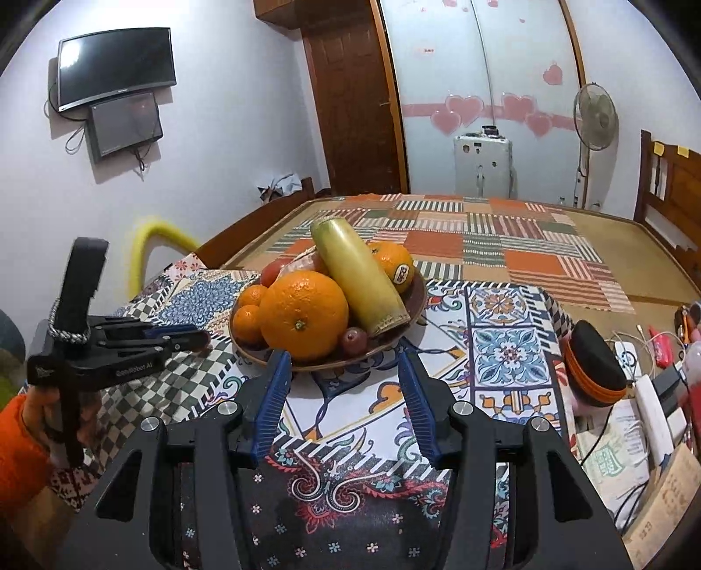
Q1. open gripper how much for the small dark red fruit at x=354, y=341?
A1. 1.8 cm.

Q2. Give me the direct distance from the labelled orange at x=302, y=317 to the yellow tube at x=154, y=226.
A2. 137.7 cm.

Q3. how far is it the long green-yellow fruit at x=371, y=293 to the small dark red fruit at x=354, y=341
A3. 3.6 cm.

